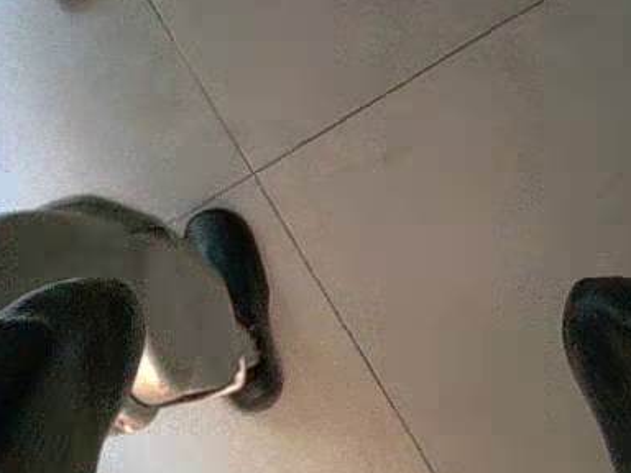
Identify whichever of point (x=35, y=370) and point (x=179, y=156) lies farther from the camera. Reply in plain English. The more distant is point (x=179, y=156).
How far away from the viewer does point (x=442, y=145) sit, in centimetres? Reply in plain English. I'd estimate 60.9 cm.
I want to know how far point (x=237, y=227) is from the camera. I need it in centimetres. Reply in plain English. Roughly 60.2 cm.
